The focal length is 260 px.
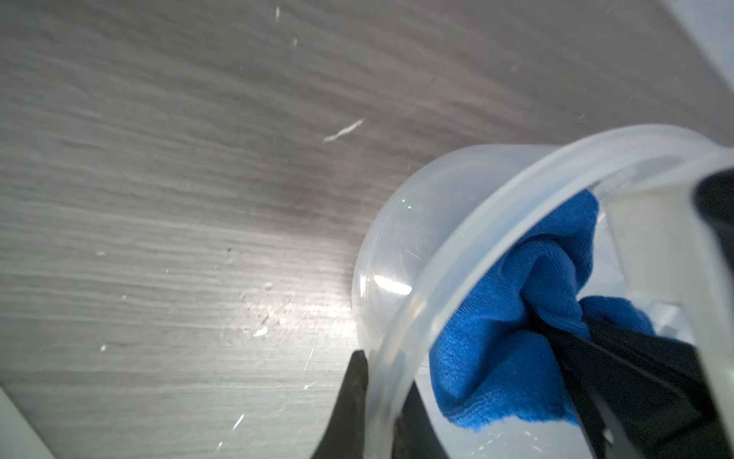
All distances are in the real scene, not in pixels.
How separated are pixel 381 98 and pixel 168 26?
97mm

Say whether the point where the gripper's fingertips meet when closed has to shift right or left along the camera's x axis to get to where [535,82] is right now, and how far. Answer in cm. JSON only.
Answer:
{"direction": "right", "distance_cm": 10.2}

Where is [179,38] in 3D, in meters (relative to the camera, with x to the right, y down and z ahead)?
(-0.082, -0.073, 0.109)

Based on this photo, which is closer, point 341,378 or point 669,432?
point 669,432

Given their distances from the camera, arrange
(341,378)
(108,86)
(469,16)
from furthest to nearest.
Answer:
1. (341,378)
2. (469,16)
3. (108,86)

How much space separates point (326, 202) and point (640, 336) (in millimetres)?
146

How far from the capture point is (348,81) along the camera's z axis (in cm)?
13.1

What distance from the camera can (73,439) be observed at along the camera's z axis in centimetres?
13.0

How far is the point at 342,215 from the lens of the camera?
145mm

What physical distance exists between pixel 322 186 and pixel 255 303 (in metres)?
0.071

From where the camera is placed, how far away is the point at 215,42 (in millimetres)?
113

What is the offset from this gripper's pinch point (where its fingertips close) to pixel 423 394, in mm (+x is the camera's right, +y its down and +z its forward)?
(32, 48, 61)

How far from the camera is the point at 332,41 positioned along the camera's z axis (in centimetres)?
12.5

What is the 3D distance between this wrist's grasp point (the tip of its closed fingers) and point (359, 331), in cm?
6.8

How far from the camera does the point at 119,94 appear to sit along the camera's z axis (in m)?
0.108

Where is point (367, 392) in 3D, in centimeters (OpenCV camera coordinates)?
(-0.1, 4.5, 7.3)

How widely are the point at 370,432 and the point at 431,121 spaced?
13.8 cm

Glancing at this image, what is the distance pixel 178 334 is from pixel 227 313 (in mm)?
25

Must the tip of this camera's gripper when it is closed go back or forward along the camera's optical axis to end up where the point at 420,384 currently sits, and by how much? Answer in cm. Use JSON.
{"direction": "forward", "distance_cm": 6.0}

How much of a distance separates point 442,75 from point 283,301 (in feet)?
0.488

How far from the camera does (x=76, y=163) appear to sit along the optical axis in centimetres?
10.8

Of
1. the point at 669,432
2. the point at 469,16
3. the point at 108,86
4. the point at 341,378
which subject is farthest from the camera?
the point at 341,378

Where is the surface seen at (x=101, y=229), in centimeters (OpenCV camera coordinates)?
(-12.2, 0.3, 11.5)

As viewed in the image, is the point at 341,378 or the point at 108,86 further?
the point at 341,378

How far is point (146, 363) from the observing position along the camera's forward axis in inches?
5.22

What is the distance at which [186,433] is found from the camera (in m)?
0.146
